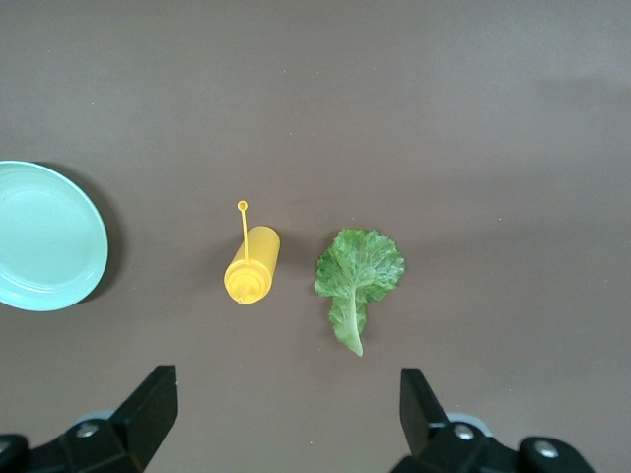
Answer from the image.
Query: To have a horizontal scan of the image reach the green lettuce leaf before the yellow squeeze bottle @ column 248, row 276, should it begin at the right or left edge?
Result: right
Query: Horizontally in the camera view, the space between the green lettuce leaf and the yellow squeeze bottle @ column 248, row 276 lies on which side of the yellow squeeze bottle @ column 248, row 276, right or left?
Result: right
